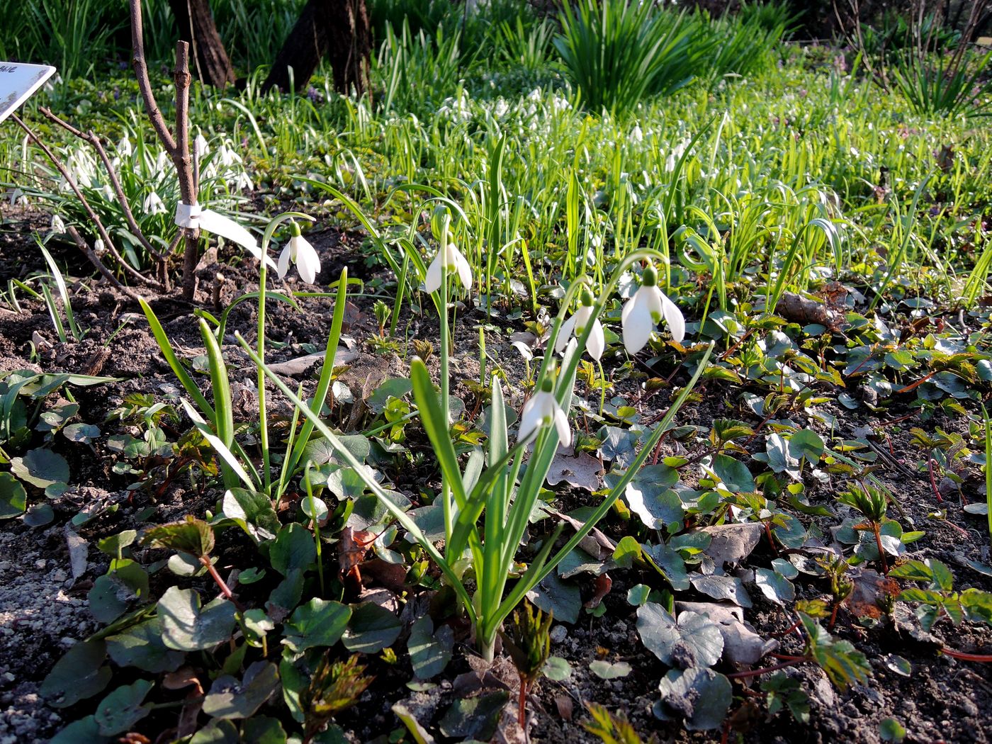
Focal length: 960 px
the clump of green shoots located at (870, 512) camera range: 50.1 cm
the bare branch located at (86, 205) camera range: 72.2 cm
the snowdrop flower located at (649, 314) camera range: 40.0 cm
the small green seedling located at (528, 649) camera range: 42.5 cm
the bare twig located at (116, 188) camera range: 71.2 cm
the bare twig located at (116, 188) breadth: 0.7 cm
